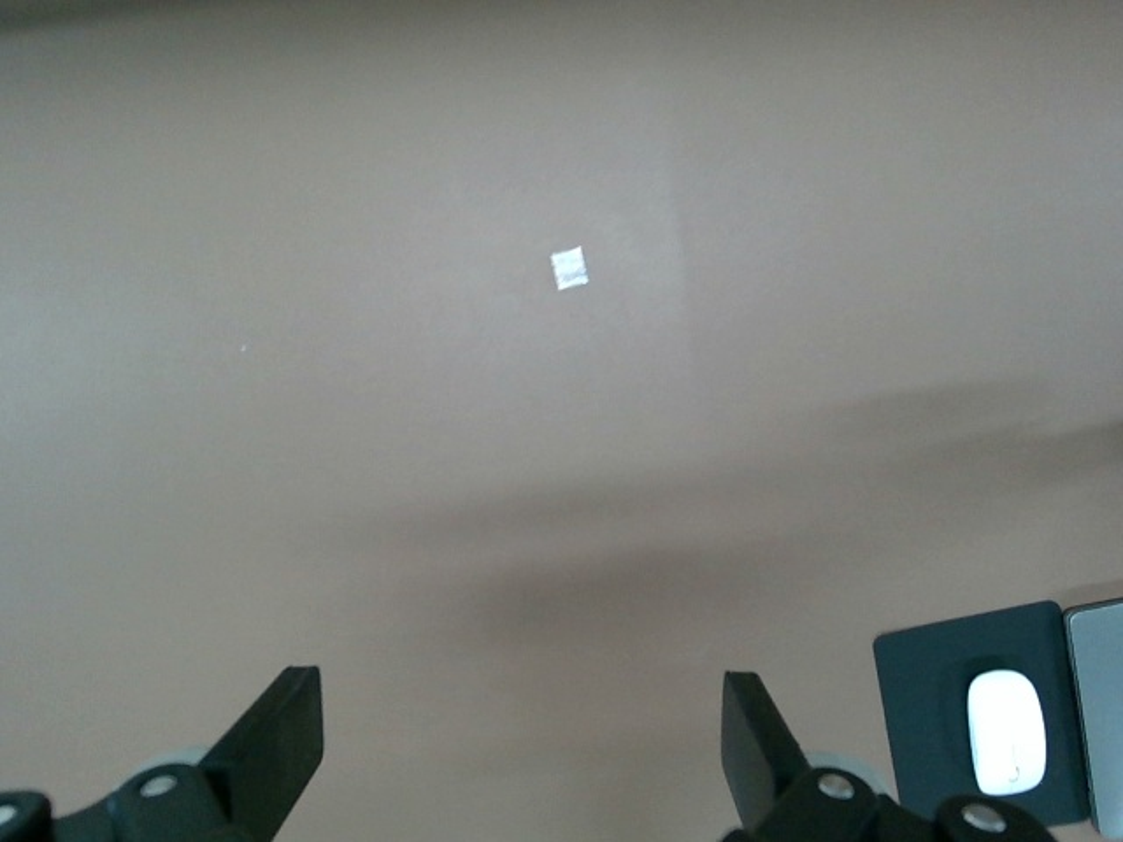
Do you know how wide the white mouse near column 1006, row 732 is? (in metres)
0.062 metres.
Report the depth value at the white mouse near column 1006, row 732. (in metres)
0.578 metres.
